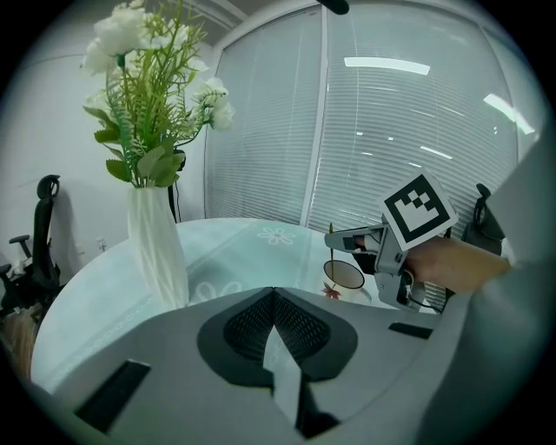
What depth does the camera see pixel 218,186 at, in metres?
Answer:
Roughly 1.106m.
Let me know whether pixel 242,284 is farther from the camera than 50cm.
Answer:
no
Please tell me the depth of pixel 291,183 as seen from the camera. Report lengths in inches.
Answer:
About 28.0in.
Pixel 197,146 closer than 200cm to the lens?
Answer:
yes
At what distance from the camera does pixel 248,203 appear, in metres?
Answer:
Roughly 0.933m.
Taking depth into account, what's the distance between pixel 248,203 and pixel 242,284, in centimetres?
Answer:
Best guess: 72.4cm.
